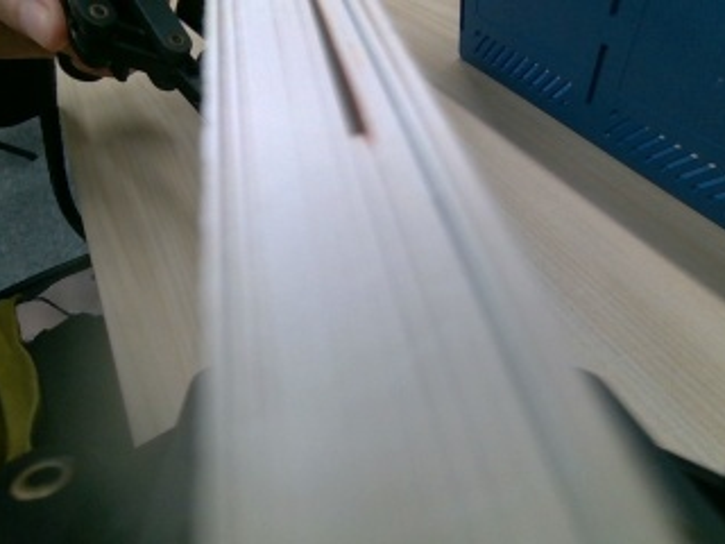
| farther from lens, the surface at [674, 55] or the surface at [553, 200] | surface at [553, 200] |
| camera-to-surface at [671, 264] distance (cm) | 17.1 |
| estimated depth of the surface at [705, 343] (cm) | 15.3 |
